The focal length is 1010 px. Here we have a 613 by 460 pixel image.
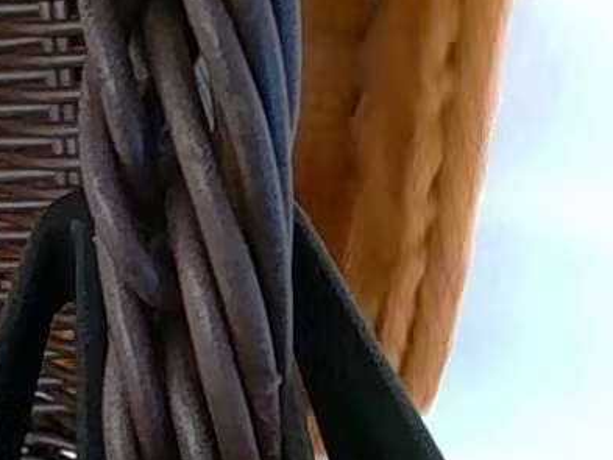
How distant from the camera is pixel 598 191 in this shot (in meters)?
0.373

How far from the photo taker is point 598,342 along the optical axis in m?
0.385

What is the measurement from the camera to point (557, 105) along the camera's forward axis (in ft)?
1.210

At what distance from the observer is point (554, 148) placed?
373 mm
